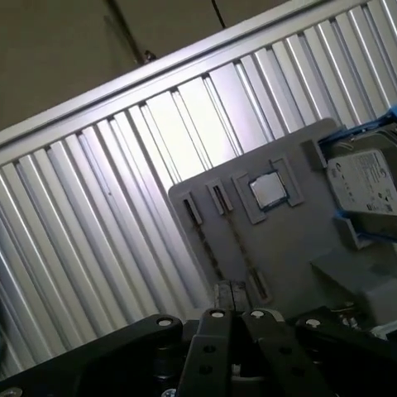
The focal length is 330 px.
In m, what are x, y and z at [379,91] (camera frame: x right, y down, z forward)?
(0.209, -0.123, 0.371)

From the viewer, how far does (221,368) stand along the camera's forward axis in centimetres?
7.8

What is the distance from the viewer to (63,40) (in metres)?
1.11

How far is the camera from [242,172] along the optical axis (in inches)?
14.11

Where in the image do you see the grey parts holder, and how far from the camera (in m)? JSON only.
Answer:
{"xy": [289, 240], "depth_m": 0.370}

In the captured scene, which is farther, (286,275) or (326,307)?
(286,275)

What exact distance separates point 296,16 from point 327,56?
58 mm

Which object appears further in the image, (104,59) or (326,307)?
(104,59)

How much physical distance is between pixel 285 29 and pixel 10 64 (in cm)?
107.2

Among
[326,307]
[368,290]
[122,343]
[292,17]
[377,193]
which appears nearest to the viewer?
[122,343]

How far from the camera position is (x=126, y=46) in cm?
110.0

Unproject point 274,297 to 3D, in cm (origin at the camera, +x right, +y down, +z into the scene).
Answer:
(8.7, 11.4, 37.3)

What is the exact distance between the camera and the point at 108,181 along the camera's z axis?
1.237 feet

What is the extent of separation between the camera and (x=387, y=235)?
0.958 feet

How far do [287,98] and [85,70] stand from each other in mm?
933

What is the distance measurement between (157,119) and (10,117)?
0.97 meters

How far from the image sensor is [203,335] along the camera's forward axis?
0.10 m

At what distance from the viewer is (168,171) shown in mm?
376
